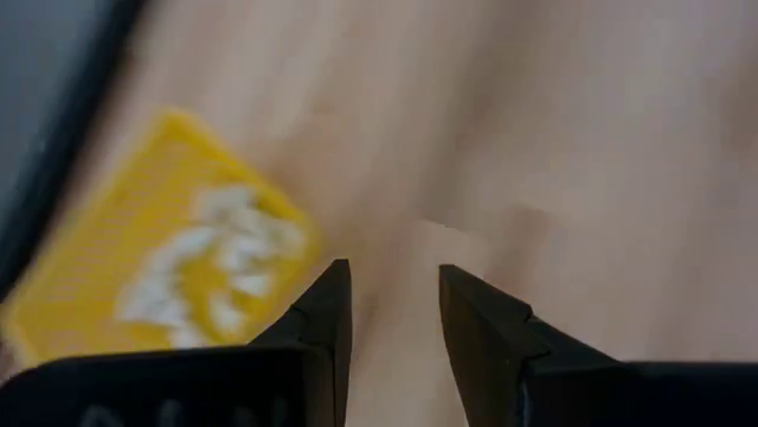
In the plane perpendicular to the gripper's axis, the tool must move to align with the yellow bin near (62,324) by 19cm to the left and 7cm down.
Along the gripper's pointing direction, the yellow bin lies ahead of the fingertips by 8cm.
